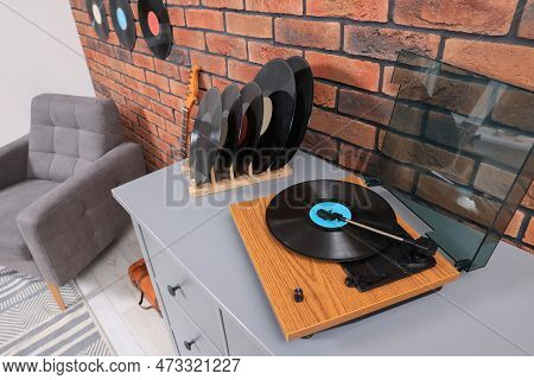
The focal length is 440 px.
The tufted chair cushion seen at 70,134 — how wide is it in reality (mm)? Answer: It's about 513 millimeters across.
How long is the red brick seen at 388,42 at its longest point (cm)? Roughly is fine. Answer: 23 centimeters, roughly.
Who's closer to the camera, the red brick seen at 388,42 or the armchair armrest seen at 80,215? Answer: I'd say the red brick.
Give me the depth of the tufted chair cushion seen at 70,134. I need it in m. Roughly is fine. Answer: The tufted chair cushion seen at 70,134 sits about 2.16 meters away.
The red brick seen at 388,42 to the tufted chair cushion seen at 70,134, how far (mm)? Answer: Roughly 1662 millimeters.
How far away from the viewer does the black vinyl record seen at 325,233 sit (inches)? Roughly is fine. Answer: Roughly 37 inches from the viewpoint.
